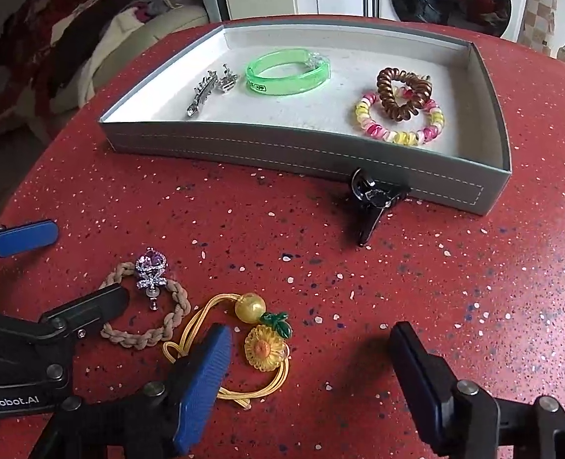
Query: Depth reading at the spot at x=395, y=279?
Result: 13.3 centimeters
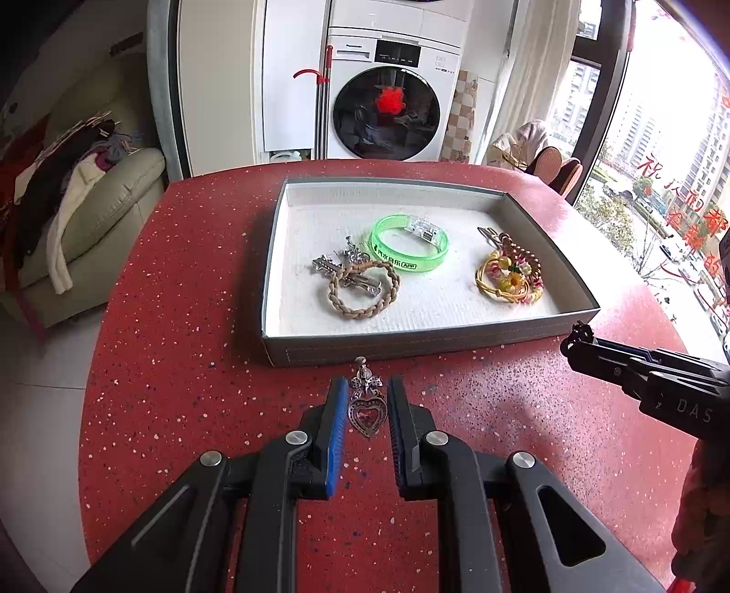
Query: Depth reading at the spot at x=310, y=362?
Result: 17.6 centimeters
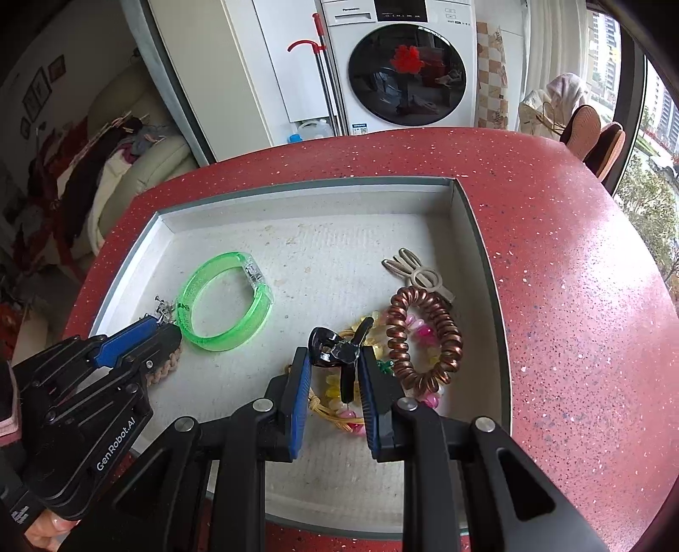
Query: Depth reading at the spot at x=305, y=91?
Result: 90.4 centimeters
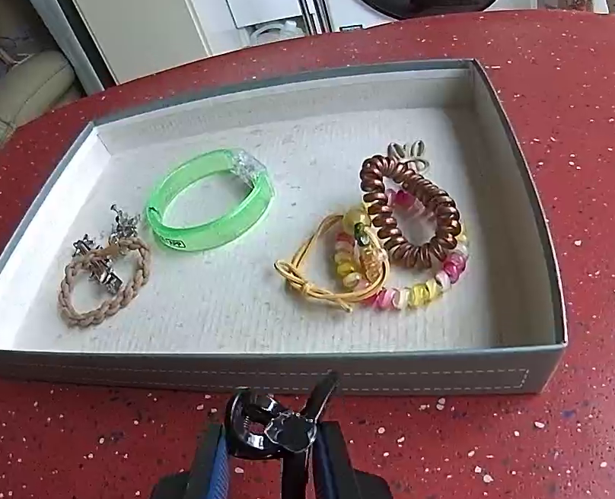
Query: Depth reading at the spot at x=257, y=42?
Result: 128.7 centimeters
